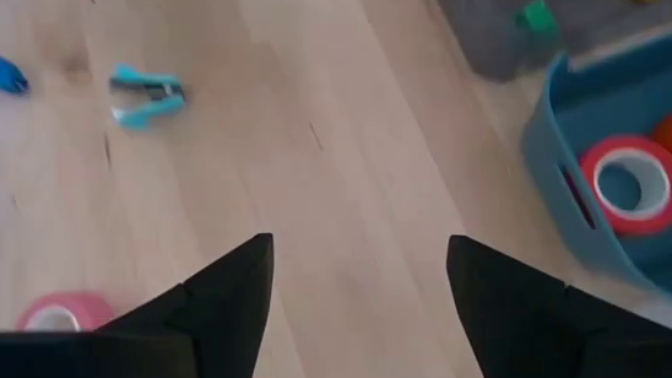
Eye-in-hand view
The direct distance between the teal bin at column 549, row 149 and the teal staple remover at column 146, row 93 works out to 11.4 in.
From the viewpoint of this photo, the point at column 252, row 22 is 13.1 in away.
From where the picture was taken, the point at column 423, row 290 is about 10.8 in away.
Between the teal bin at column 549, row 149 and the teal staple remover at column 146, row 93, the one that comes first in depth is the teal bin.
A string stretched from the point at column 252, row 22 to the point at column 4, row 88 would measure 8.7 in.
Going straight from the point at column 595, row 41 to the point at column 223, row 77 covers 11.3 in.
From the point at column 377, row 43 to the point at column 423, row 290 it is 7.5 in.
